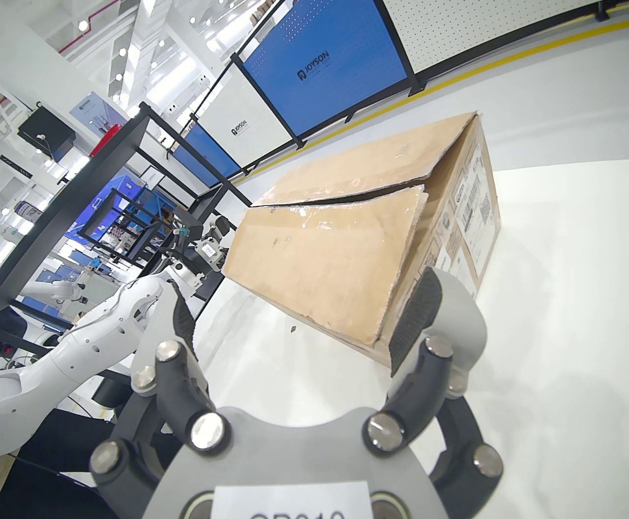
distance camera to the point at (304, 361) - 0.39 m
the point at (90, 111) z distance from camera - 2.84 m
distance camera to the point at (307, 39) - 1.91 m
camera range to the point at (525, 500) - 0.17 m
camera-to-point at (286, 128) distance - 2.81 m
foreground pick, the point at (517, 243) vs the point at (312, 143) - the point at (517, 243)
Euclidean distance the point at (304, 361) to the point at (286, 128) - 3.03 m
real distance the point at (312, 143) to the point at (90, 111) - 2.87 m
